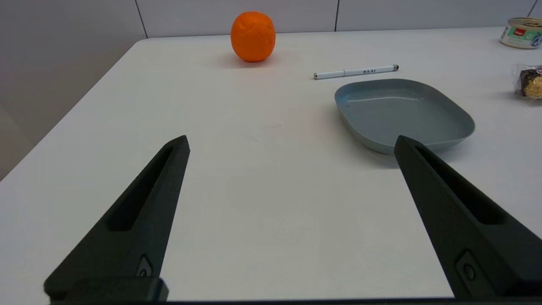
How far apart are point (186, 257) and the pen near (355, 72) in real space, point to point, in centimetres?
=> Straight line: 35.2cm.
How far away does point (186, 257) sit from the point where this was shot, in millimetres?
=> About 202mm from the camera.
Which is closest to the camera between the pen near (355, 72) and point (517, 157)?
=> Point (517, 157) is nearer.
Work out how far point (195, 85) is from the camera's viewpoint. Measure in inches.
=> Roughly 16.0in.
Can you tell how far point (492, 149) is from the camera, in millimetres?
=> That's 284mm.
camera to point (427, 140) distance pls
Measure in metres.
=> Looks like 0.289m.
